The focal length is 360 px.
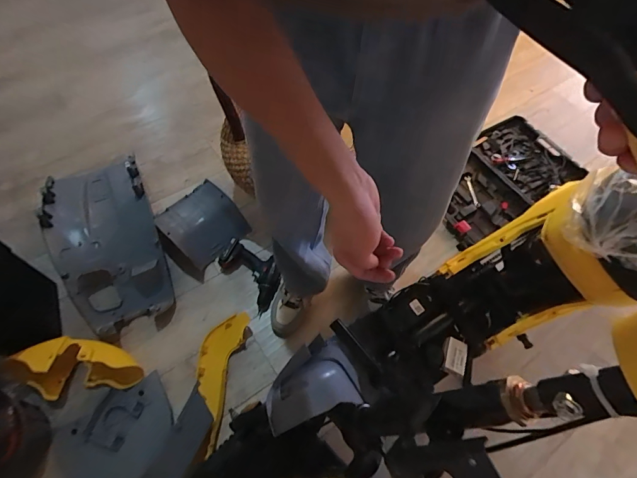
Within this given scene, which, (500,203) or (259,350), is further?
(500,203)

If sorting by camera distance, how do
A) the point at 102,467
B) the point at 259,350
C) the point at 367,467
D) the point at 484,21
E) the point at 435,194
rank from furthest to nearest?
the point at 259,350 → the point at 102,467 → the point at 435,194 → the point at 367,467 → the point at 484,21

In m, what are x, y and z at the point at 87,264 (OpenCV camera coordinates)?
(-0.712, 0.078, 1.089)

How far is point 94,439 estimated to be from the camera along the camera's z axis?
905 mm

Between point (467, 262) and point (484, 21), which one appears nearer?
point (484, 21)

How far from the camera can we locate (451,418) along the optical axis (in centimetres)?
39.3

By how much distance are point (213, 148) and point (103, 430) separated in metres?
1.020

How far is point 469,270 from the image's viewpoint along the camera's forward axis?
0.961 metres

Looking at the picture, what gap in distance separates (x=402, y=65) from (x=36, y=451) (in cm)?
114.1

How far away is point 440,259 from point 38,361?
1299 mm

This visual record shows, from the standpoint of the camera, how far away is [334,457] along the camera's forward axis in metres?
0.670

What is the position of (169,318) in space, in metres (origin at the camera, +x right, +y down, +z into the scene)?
(-0.463, 0.247, 1.097)

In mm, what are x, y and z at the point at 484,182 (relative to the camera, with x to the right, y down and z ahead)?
(662, -226, 1439)

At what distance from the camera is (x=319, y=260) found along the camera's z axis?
1006mm

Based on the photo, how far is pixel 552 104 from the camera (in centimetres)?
175.9

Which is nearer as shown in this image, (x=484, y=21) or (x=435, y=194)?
(x=484, y=21)

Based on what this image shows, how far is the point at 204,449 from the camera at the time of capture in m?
0.910

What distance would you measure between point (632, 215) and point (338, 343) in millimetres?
605

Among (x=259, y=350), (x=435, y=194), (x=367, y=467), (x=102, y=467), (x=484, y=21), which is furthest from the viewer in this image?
(x=259, y=350)

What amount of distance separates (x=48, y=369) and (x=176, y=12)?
37.76 inches

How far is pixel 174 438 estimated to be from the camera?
90.7 centimetres

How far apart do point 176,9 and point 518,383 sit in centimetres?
47.6

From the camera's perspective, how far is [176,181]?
55.02 inches
